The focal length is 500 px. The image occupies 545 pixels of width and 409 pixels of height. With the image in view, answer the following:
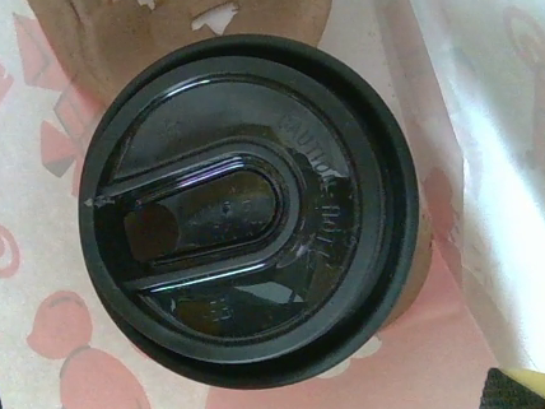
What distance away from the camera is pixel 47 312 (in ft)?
0.466

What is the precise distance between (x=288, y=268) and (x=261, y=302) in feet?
0.035

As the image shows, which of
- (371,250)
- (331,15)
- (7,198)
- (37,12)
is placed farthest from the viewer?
(331,15)

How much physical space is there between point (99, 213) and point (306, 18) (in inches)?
5.91

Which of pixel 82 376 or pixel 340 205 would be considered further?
pixel 82 376

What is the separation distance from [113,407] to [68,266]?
47mm

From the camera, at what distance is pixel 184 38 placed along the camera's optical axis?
23.4 centimetres

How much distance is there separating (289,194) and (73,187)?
90mm

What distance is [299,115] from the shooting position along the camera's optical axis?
123mm

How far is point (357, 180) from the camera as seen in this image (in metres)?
0.122

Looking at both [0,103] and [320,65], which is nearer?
[320,65]

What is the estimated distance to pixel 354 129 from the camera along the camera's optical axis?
0.121 metres

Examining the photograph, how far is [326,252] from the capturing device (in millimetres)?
121

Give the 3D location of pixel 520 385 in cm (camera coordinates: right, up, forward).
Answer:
(4.0, -3.0, 8.4)

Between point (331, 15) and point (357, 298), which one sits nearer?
point (357, 298)

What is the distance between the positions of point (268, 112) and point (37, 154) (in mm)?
84

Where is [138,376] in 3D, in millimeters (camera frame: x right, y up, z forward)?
(-47, -60, 171)

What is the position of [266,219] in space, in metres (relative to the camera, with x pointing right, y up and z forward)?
(-0.002, -0.004, 0.123)

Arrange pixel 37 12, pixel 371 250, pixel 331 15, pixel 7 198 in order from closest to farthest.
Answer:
1. pixel 371 250
2. pixel 7 198
3. pixel 37 12
4. pixel 331 15

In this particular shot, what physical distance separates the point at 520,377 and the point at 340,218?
5.0 centimetres

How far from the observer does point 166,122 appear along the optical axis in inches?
5.00

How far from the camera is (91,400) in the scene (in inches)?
5.80

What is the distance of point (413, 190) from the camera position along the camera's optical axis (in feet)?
0.414
